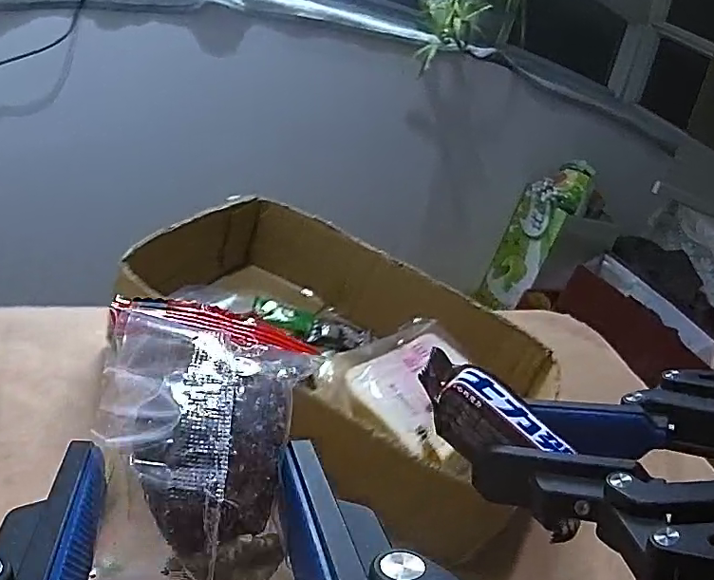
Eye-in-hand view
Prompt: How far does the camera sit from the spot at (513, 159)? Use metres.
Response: 1.002m.

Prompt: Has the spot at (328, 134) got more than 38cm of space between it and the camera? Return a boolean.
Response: True

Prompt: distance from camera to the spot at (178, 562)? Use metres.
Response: 0.100m.

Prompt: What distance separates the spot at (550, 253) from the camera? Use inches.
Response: 40.2in.

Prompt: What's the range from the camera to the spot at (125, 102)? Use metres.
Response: 0.661m.

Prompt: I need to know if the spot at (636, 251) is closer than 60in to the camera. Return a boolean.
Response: True

